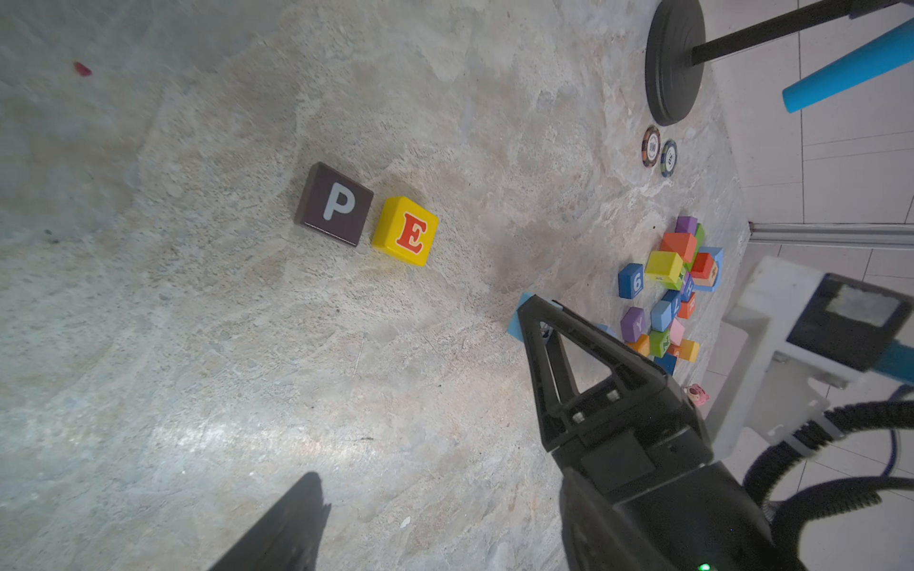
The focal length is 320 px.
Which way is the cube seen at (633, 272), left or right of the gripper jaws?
Right.

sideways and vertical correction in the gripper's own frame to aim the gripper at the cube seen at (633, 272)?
214mm right / 49mm down.

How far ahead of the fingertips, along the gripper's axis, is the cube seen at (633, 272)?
273mm forward.

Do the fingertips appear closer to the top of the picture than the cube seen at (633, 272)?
No.

